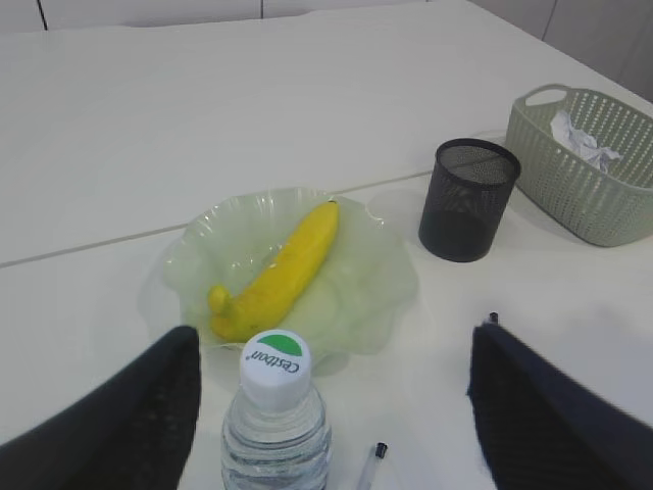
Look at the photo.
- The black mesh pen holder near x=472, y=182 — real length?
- 12.7 cm
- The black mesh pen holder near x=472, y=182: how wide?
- 7.4 cm
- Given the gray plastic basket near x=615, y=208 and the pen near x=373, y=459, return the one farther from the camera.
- The gray plastic basket
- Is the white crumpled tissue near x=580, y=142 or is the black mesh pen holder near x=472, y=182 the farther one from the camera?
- The white crumpled tissue
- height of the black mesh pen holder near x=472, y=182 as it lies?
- 10.1 cm
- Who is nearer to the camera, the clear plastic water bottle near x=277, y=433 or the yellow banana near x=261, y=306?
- The clear plastic water bottle
